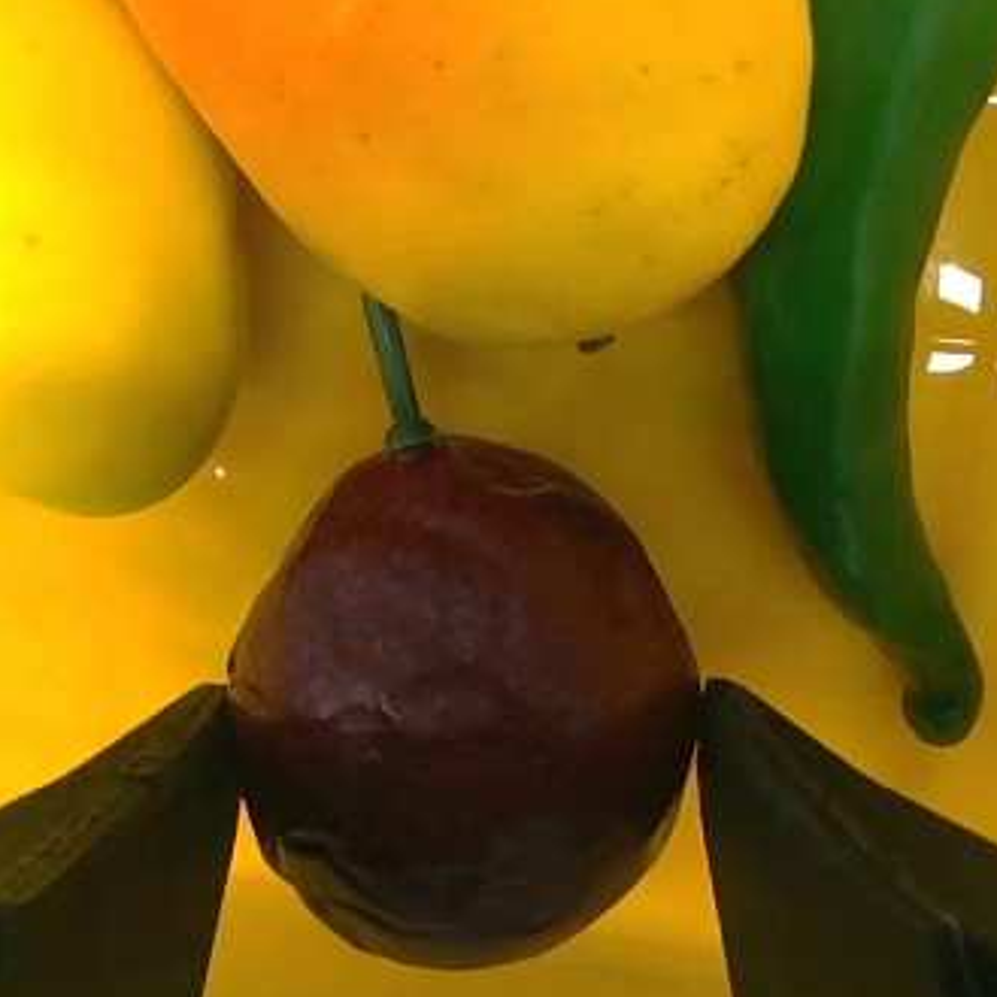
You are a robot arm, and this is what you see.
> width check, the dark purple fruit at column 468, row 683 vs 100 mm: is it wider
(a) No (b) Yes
(a) No
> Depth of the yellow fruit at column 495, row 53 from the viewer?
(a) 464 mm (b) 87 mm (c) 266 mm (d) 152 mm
(b) 87 mm
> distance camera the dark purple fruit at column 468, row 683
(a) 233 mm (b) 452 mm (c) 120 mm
(c) 120 mm
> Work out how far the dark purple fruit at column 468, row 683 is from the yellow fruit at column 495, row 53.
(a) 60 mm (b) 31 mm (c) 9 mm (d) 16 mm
(a) 60 mm
